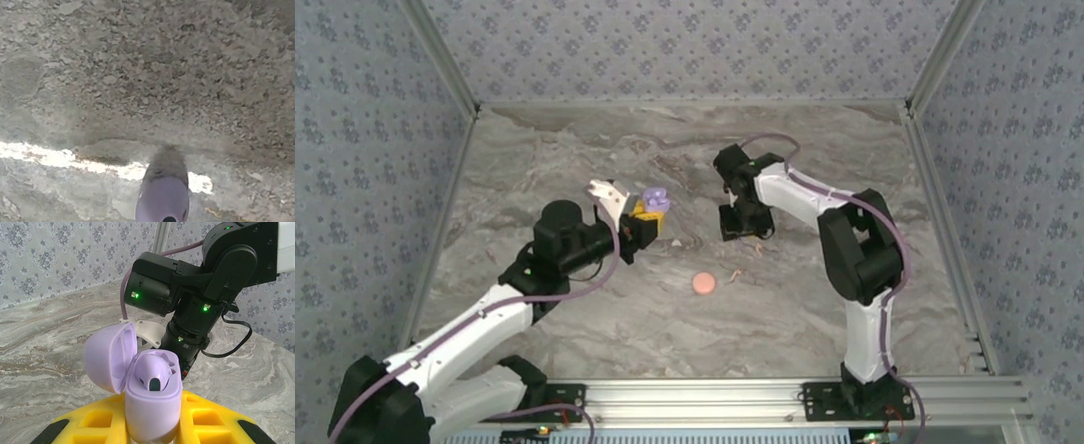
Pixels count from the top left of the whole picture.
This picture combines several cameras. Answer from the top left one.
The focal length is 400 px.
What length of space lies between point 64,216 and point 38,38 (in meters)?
0.05

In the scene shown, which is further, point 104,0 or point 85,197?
point 85,197

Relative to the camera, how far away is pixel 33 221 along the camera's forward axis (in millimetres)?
123

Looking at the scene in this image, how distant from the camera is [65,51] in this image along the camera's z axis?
0.331 ft

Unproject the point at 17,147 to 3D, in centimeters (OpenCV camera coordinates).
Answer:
(-3.6, 1.0, 11.3)

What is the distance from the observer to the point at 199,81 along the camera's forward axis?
0.10 metres

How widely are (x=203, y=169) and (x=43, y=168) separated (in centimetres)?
4.6

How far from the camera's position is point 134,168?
11.3 centimetres

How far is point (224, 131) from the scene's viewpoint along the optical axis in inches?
4.17

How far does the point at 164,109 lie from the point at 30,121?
0.04m

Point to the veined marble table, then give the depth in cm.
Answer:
(86, 0), 9.5 cm

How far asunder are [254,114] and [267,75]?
1.1cm

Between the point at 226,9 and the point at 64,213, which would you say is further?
the point at 64,213

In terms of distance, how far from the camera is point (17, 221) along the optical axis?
0.407 feet

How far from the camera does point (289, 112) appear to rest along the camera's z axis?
102 mm

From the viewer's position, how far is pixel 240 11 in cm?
9.3

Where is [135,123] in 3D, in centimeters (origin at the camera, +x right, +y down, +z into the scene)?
(-0.3, 0.3, 10.7)
